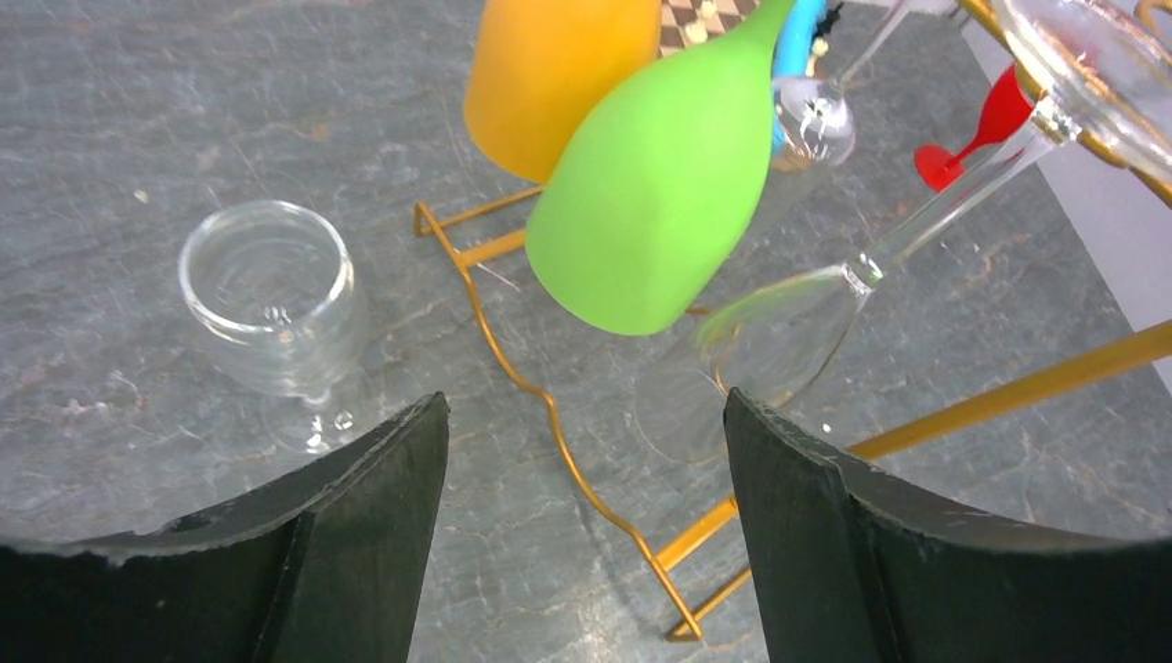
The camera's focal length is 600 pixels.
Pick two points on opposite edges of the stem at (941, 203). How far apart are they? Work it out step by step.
Actual size ≈ 7.0 cm
Endpoints: (854, 267), (1063, 115)
Size in the image = sqrt((1063 - 854)^2 + (267 - 115)^2) = 258 px
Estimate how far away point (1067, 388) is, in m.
0.208
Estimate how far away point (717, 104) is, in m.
0.191
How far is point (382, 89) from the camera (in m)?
0.501
